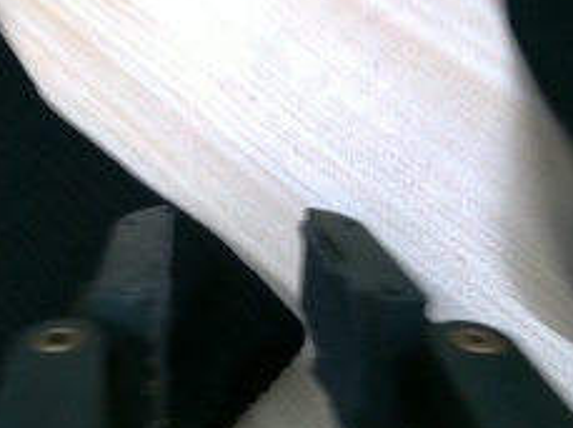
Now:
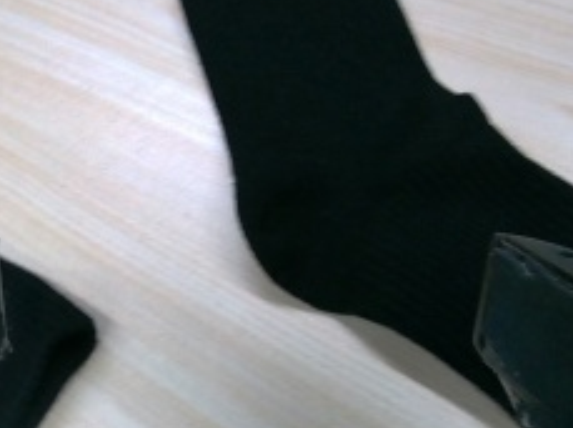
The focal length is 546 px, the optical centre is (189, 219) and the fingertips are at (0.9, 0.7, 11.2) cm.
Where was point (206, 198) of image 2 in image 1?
[483, 162]
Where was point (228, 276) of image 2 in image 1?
[515, 294]
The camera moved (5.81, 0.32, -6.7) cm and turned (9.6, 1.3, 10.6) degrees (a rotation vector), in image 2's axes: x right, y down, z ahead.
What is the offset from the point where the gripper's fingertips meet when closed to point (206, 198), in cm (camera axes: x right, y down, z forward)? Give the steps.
Match in image 1: (483, 162)
Lens distortion: small
Without the rotation = (483, 162) rotated by (-9.6, -1.3, -10.6) degrees = (457, 203)
Shift in x = 457 - 206 = 251 px
Pixels from centre = 457 - 189 = 268 px
Depth = (focal length × move right - pixels from centre × move ahead) / shift = (546 × 5.81 - 268 × (-6.7)) / 251 = (3172.26 - (-1795.6)) / 251 = 4967.86 / 251 = 19.8 cm
Right of the camera = (x - centre x) × depth / focal length = (206 - 189) × 19.8 / 546 = 0.6 cm
Down from the camera = (y - centre y) × depth / focal length = (198 - 219) × 19.8 / 546 = -0.8 cm
Offset = (right, down, depth) - fingertips = (0.6, -0.8, 19.8) - (0.9, 0.7, 11.2) = (-0.3, -1.5, 8.6) cm
Is that point where the fingertips would close? no
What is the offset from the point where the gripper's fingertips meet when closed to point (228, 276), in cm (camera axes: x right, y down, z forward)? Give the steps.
Match in image 1: (515, 294)
Lens distortion: small
Without the rotation = (515, 294) rotated by (-9.6, -1.3, -10.6) degrees = (524, 326)
Shift in x = 524 - 228 = 296 px
Pixels from centre = 524 - 189 = 335 px
Depth = (focal length × move right - pixels from centre × move ahead) / shift = (546 × 5.81 - 335 × (-6.7)) / 296 = (3172.26 - (-2244.5)) / 296 = 5416.76 / 296 = 18.3 cm
Right of the camera = (x - centre x) × depth / focal length = (228 - 189) × 18.3 / 546 = 1.3 cm
Down from the camera = (y - centre y) × depth / focal length = (276 - 219) × 18.3 / 546 = 1.9 cm
Offset = (right, down, depth) - fingertips = (1.3, 1.9, 18.3) - (0.9, 0.7, 11.2) = (0.4, 1.2, 7.1) cm
Is that point where the fingertips would close? no
